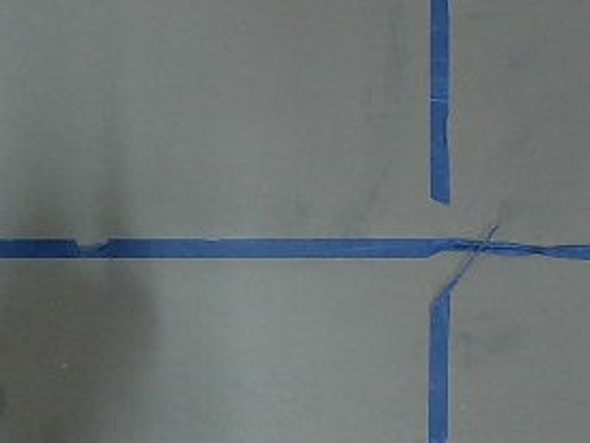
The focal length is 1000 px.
i need the depth for the surface at (442, 413) Answer: roughly 521 millimetres
How much distance lies between the surface at (173, 110) and the surface at (261, 347), point to point? Answer: roughly 131 millimetres
Distance, the surface at (401, 41) to the surface at (222, 190)? Answer: roughly 119 millimetres
how far away is the surface at (194, 336) from the camera in this shot Answer: roughly 526 millimetres
